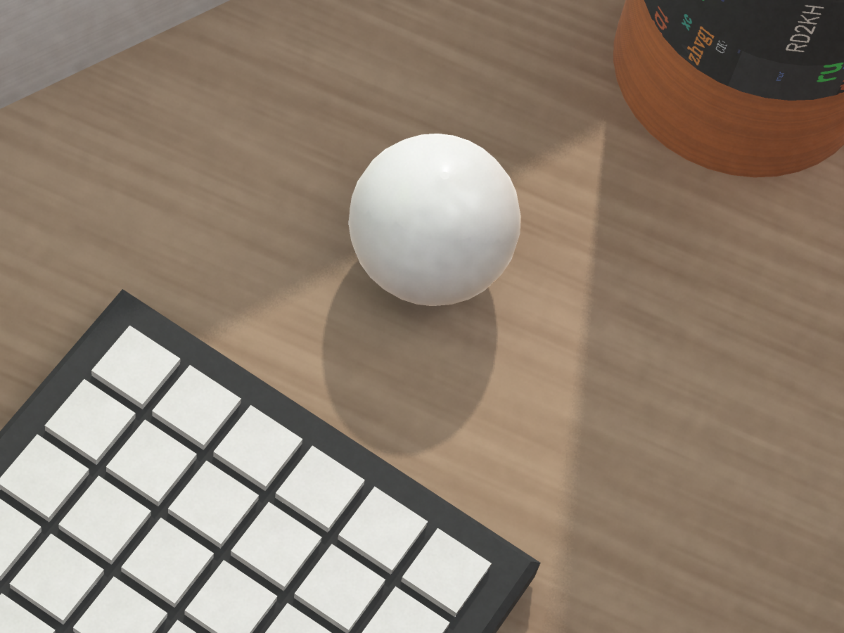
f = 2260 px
1. Can you tell how far pixel (622,173) is from the camera? [m]
It's 0.637 m away.
2. Can you tell how far the ball located at (435,219) is from the camera? [m]
It's 0.574 m away.
3. Can you tell how far pixel (373,623) is from the camera? [m]
It's 0.548 m away.
4. Can you tell how far pixel (608,515) is from the camera? [m]
It's 0.587 m away.
5. Can you tell how far pixel (212,402) is from the camera? [m]
It's 0.571 m away.
6. Can you tell how far pixel (182,581) is from the camera? [m]
It's 0.548 m away.
7. I want to know how far pixel (151,43) is from the camera. [m]
Close to 0.640 m.
8. Depth estimate for pixel (624,82), please. [m]
0.645 m, roughly.
